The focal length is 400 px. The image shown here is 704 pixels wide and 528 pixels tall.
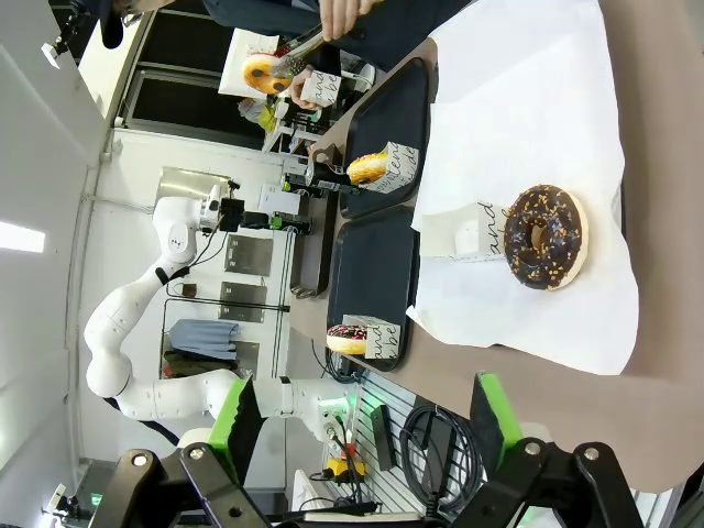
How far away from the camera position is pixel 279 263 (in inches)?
164.06

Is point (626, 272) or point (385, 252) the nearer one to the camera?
point (626, 272)

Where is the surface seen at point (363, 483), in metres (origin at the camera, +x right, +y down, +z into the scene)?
(0.043, 0.512, 0.906)

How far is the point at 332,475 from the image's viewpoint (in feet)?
2.977

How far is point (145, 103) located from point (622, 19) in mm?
4520

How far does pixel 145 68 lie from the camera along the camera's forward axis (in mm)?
3621

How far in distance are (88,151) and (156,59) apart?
129.5 centimetres

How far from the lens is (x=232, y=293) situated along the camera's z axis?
13.333 ft

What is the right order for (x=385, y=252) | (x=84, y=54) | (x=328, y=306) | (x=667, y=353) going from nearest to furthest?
(x=667, y=353)
(x=385, y=252)
(x=328, y=306)
(x=84, y=54)

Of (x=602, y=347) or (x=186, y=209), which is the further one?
(x=186, y=209)

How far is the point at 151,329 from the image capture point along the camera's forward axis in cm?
383.9

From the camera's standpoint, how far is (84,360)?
3554mm

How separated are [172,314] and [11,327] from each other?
1.763 meters

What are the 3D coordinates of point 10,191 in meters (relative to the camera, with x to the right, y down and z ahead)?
(-2.445, -0.617, 2.139)

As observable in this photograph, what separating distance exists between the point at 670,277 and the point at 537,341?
0.128 m

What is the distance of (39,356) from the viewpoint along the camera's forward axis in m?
2.791

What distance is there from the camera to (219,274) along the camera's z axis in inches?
158.07

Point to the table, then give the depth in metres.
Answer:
[616,430], 0.249 metres
